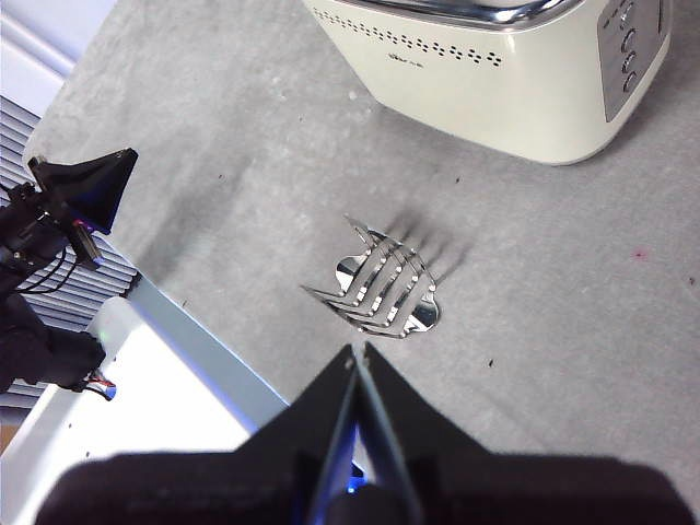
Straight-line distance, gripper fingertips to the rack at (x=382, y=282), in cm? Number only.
32.7
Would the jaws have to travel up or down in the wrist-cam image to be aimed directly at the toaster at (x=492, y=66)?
up
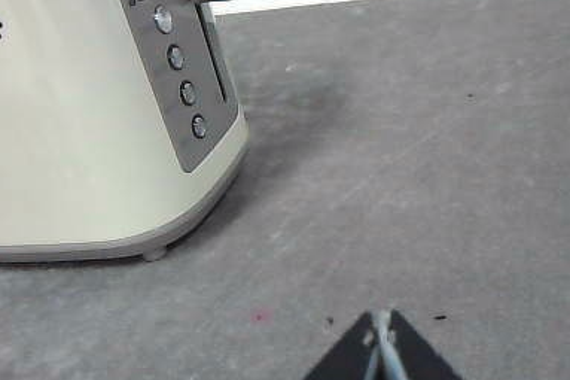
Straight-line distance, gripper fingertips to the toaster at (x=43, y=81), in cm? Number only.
26.4
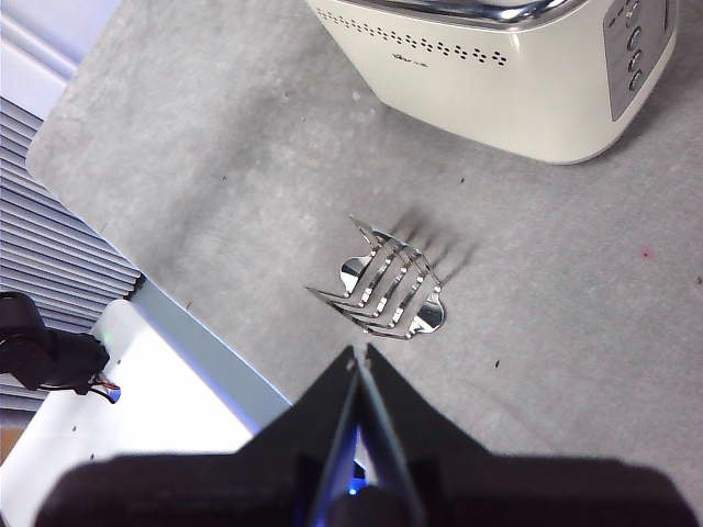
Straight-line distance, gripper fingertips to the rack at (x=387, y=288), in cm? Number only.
32.6
